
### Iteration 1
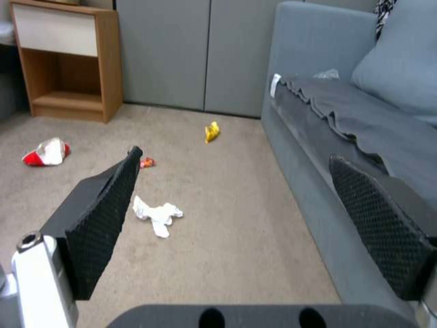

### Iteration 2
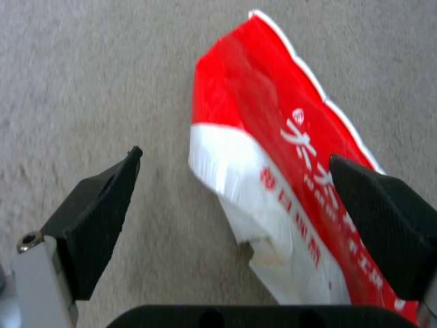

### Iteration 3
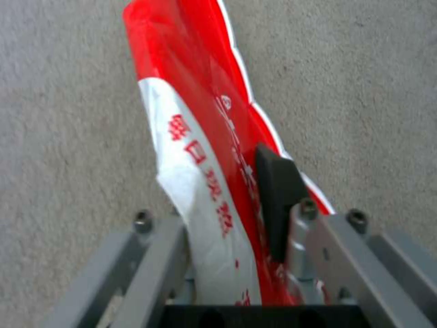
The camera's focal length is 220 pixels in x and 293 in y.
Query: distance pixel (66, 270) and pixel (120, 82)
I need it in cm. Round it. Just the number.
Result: 9
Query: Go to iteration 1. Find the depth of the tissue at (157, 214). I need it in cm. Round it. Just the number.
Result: 69
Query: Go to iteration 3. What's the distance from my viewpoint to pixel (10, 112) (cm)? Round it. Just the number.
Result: 12
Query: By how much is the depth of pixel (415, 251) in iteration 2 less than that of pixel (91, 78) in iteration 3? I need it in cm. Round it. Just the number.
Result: 6
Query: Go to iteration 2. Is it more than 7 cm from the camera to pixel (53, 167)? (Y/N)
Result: Y.
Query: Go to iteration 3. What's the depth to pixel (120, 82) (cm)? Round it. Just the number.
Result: 14
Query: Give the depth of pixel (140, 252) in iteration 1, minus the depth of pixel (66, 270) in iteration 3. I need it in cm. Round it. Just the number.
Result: 49
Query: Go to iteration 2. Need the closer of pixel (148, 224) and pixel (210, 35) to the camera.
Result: pixel (148, 224)
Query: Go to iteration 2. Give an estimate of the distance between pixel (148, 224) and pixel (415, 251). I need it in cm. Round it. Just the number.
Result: 13
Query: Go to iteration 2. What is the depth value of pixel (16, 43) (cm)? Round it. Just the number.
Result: 14
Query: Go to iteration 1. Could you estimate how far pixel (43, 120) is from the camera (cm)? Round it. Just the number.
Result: 111
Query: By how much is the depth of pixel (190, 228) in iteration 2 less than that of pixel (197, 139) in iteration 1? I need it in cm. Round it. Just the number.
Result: 103
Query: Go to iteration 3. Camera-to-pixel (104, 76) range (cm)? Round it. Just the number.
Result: 14
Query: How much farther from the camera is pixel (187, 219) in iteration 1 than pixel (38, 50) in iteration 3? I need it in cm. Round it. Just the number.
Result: 59
